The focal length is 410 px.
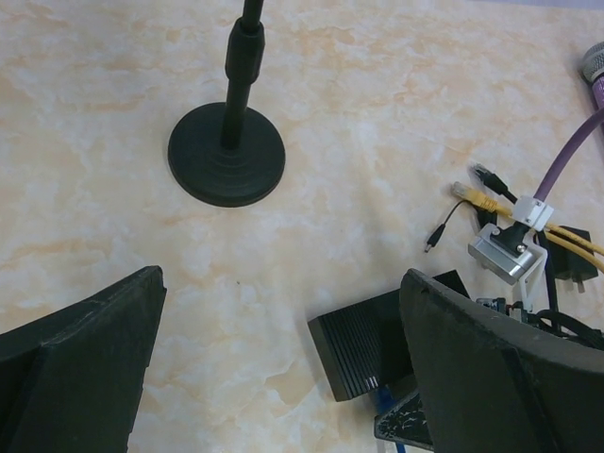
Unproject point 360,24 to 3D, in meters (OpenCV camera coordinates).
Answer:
(0.072, -0.254, 0.514)

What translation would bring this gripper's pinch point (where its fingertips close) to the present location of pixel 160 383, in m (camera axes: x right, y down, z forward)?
(-0.096, 0.097, 0.147)

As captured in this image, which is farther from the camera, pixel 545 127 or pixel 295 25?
pixel 545 127

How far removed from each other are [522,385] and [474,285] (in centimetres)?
34.9

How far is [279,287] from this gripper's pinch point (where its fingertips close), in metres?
0.20

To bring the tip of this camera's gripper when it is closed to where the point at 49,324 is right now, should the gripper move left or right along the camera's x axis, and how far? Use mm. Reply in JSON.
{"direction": "left", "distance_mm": 48}

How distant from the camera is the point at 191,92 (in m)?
0.41

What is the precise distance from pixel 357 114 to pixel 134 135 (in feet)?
0.77

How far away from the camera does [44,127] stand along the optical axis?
35.2cm

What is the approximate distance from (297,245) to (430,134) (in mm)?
214

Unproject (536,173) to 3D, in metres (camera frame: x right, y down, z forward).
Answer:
(0.269, -0.061, 0.484)

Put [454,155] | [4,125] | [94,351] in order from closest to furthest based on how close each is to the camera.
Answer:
1. [94,351]
2. [4,125]
3. [454,155]

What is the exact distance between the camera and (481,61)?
1.780 feet

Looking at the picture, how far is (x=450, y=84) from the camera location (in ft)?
1.67

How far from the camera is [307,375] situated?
1.071ft

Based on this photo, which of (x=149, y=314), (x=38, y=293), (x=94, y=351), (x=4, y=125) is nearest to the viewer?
(x=94, y=351)

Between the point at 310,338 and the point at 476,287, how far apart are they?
0.17 meters

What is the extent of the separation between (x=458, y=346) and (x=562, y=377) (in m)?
0.04

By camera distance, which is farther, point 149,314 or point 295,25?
point 295,25

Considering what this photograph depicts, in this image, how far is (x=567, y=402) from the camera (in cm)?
6.3

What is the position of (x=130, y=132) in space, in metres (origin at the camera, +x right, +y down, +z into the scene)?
(-0.161, -0.088, 0.372)

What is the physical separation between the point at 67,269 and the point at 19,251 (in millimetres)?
40

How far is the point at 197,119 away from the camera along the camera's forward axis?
1.236 ft

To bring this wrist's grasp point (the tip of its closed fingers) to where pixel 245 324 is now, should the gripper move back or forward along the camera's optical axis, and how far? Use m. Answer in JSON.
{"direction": "forward", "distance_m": 0.181}

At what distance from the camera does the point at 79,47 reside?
39.5cm

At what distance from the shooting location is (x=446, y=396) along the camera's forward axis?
0.353 ft

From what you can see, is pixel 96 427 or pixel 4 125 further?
pixel 4 125
